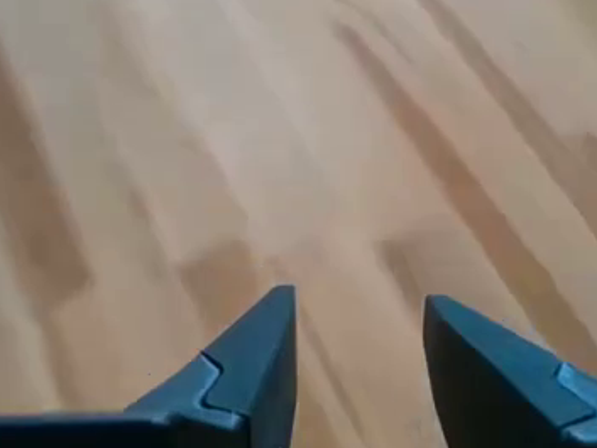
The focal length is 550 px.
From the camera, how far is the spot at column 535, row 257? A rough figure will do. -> 24 centimeters
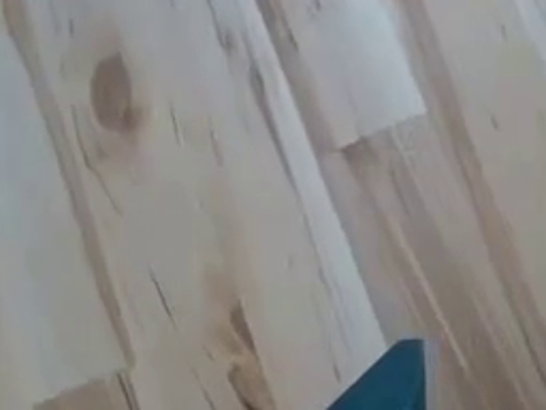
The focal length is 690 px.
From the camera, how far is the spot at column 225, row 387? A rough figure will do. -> 25 centimeters
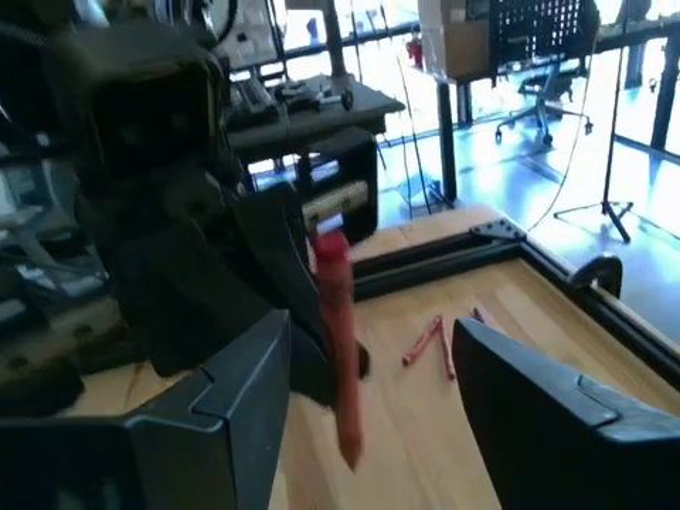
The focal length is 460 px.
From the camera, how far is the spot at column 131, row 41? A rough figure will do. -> 15 centimeters
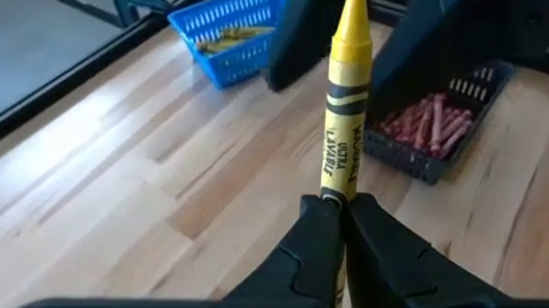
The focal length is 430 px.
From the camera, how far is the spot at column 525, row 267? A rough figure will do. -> 33 centimeters
